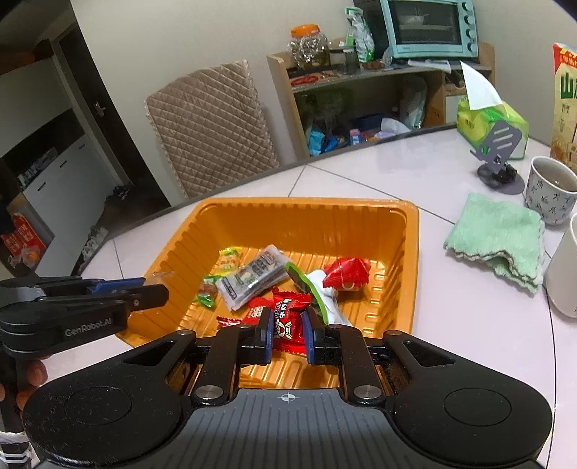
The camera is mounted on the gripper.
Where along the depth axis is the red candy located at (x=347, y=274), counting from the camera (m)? 0.241
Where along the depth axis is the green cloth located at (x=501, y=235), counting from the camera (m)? 0.232
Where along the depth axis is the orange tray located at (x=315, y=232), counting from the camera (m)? 0.304
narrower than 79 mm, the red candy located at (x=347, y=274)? yes
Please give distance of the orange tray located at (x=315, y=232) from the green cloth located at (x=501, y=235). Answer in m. 0.220
